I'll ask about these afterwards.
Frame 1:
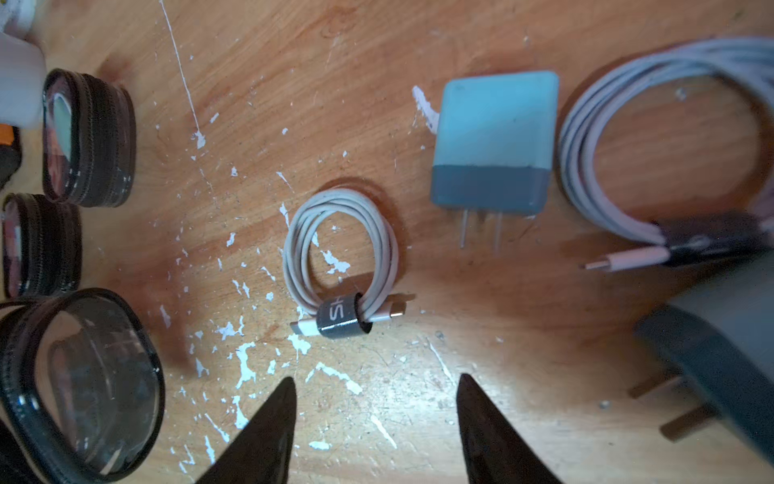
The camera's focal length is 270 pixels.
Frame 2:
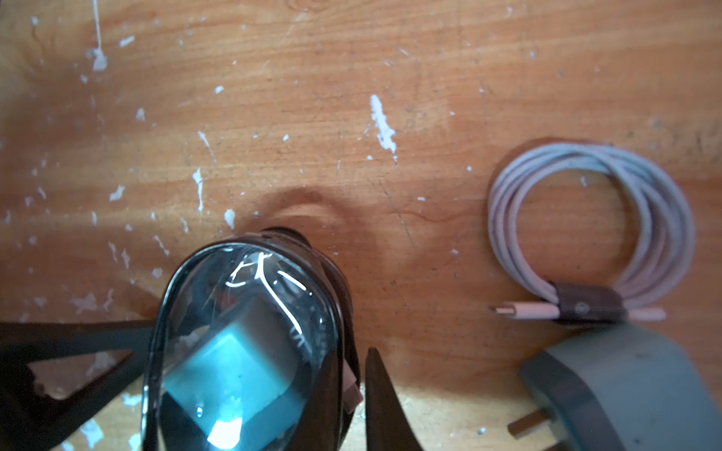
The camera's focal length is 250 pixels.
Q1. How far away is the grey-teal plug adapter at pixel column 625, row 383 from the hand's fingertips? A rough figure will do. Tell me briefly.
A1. Distance is 90 mm.

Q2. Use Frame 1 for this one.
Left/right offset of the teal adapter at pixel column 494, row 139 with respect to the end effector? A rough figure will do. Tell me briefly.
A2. Approximately 42 mm right.

